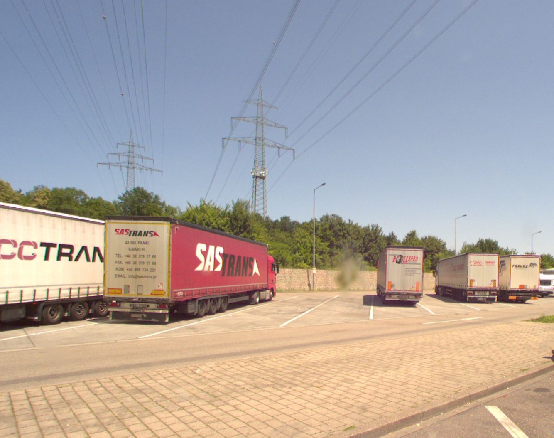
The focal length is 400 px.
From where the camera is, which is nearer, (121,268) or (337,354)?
(337,354)

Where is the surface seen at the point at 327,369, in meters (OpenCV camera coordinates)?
(0.82, 2.42, 6.33)

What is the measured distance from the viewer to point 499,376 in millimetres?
5389

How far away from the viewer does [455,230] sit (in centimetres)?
6429

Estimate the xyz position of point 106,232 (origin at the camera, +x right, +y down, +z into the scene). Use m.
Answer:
(-7.00, 0.73, 19.54)

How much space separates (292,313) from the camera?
2098 cm

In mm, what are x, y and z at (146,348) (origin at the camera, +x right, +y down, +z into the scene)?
(-3174, 3235, 10731)

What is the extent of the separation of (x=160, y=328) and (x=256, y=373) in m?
9.96

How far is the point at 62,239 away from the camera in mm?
17105

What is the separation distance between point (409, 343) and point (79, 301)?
45.7 ft

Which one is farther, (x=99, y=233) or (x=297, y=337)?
(x=99, y=233)

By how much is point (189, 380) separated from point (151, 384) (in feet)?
1.64

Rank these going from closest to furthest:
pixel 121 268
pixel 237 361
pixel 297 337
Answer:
pixel 237 361
pixel 297 337
pixel 121 268

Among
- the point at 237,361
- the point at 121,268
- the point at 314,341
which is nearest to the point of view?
the point at 237,361

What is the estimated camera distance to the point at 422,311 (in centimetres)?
2188

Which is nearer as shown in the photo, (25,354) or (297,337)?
(25,354)

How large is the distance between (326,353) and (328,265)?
46989mm

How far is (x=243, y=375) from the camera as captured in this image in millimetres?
6201

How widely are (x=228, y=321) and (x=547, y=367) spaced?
1314 cm

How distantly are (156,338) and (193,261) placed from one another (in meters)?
5.20

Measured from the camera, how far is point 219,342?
11.2 meters

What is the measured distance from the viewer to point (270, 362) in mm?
7230

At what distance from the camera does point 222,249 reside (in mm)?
21237
